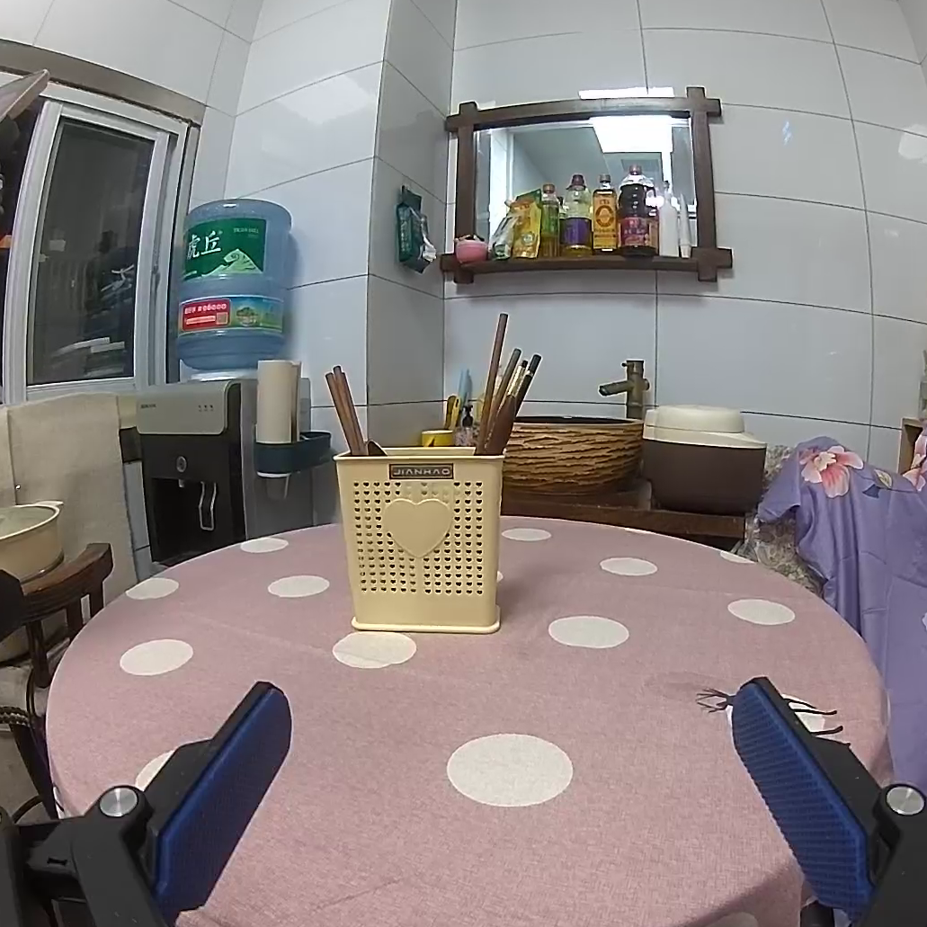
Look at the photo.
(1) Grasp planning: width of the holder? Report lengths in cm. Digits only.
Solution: 13.1
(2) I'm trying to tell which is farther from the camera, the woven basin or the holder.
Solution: woven basin
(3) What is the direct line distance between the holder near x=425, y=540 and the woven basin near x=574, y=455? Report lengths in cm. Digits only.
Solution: 64.3
